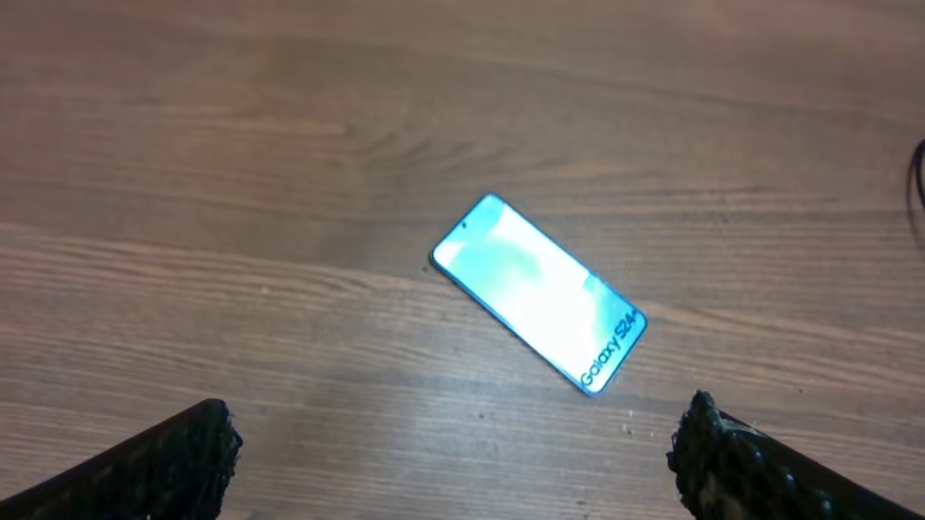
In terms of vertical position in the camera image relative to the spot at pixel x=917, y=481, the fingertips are further up.
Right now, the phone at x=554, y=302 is 259 millimetres from the gripper tips.
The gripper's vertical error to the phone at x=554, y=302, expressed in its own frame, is 108 millimetres down.
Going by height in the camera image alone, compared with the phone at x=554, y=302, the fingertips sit lower.
